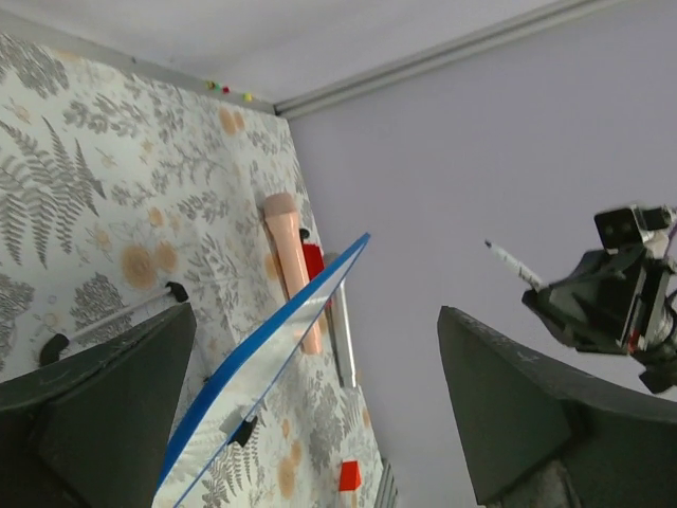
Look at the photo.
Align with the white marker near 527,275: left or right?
Right, that's it.
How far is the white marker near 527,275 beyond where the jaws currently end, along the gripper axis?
152 millimetres ahead.
